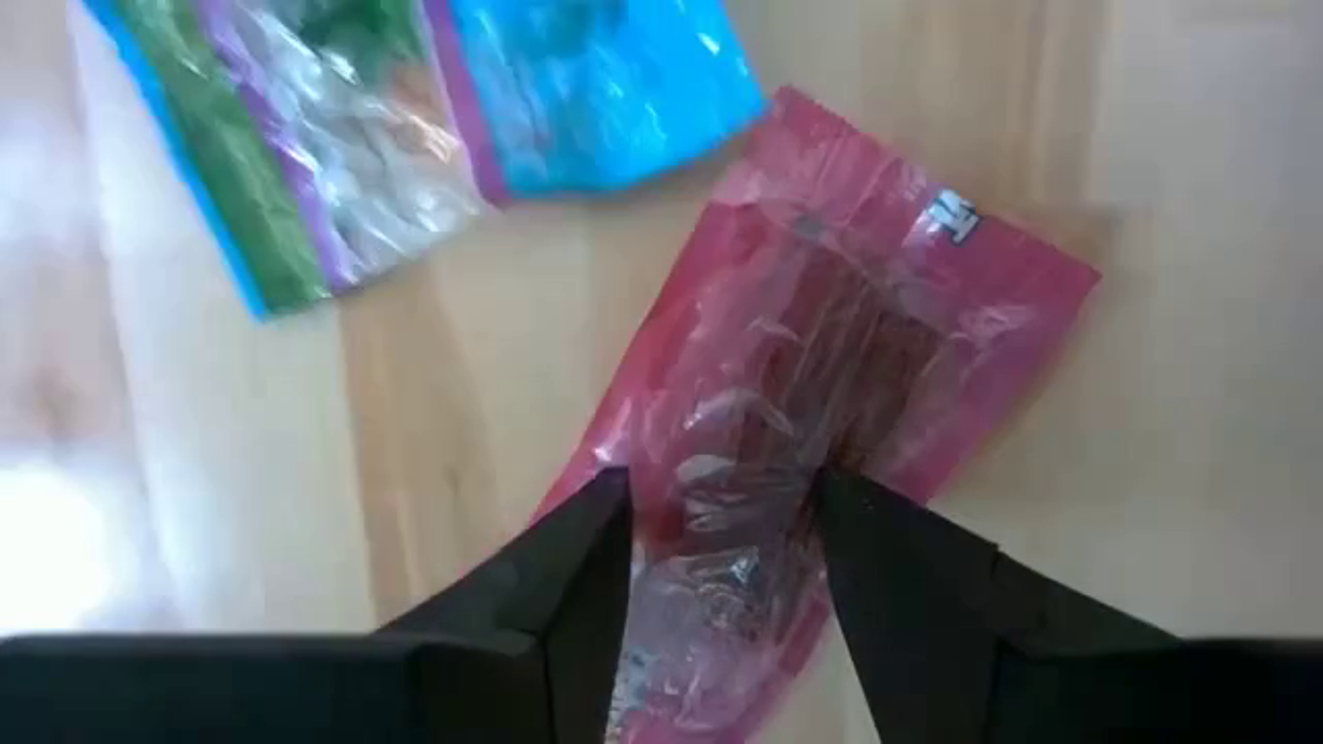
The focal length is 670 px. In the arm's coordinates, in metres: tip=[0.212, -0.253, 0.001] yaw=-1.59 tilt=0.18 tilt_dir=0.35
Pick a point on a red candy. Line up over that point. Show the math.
Red candy: at (827, 393)
Where the gripper would land: (729, 494)
Error right in the picture ~ 0.015 m
Error up in the picture ~ 0.017 m
Picture right, in the arm's axes = (cos(yaw), sin(yaw)) = (cos(-1.59), sin(-1.59)) = (-0.019, -1.000)
Picture up, in the arm's axes = (-sin(yaw), cos(yaw)) = (1.000, -0.019)
Move = error right * picture right + error up * picture up = 0.015 * (-0.019, -1.000) + 0.017 * (1.000, -0.019) = (0.017, -0.015) m
Target = tip + move = (0.212, -0.253) + (0.017, -0.015) = (0.229, -0.268) m
Length of the move = sqrt(0.017**2 + (-0.015)**2) = 0.023 m
Already lined up (within 0.02 m)? 0.023 >= 0.02, so no
